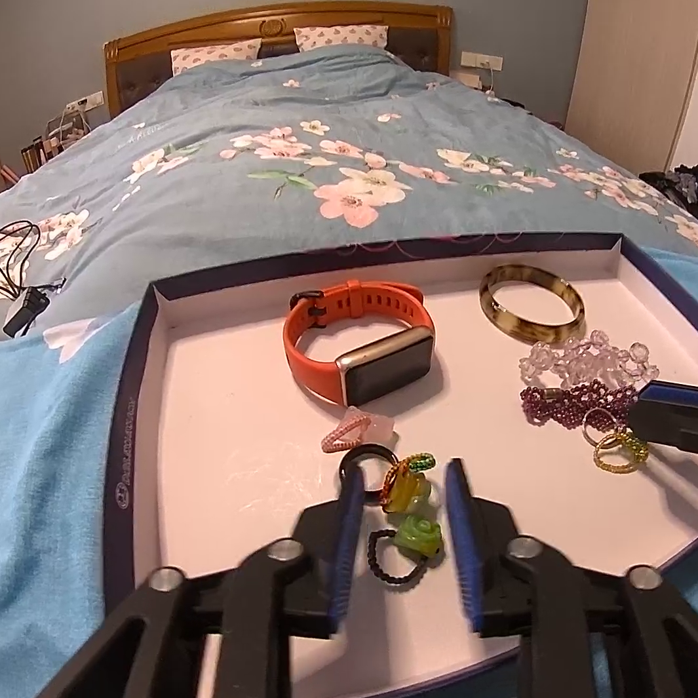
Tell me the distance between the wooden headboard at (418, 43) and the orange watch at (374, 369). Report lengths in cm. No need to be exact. 215
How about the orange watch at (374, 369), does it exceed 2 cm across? yes
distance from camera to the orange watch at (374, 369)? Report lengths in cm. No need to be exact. 16
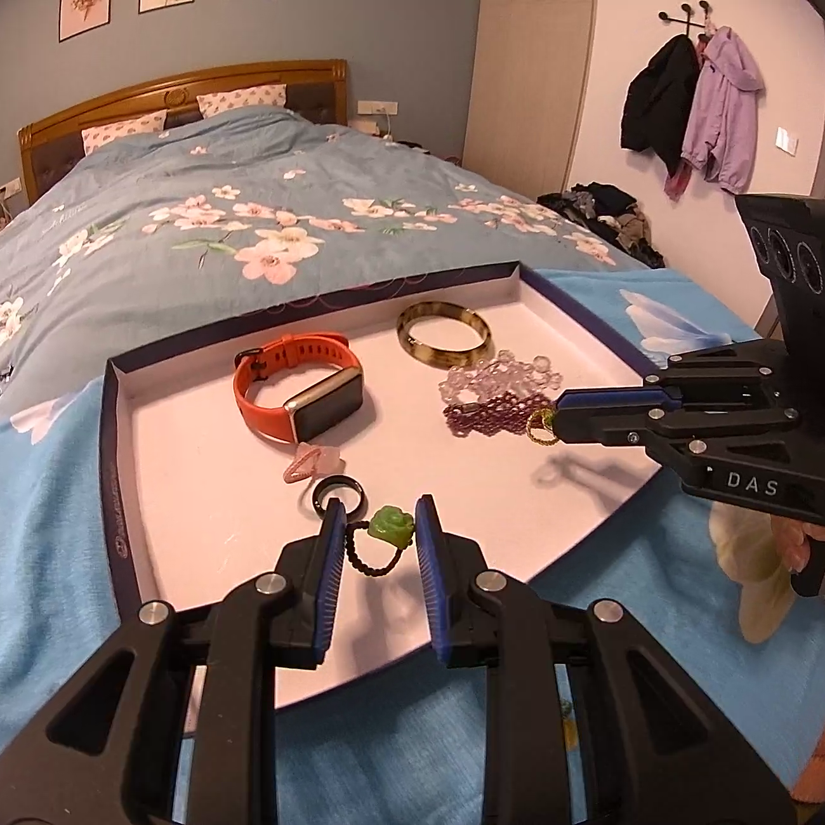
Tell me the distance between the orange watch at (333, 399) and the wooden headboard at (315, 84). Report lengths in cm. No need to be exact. 216
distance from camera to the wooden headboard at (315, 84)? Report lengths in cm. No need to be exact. 150
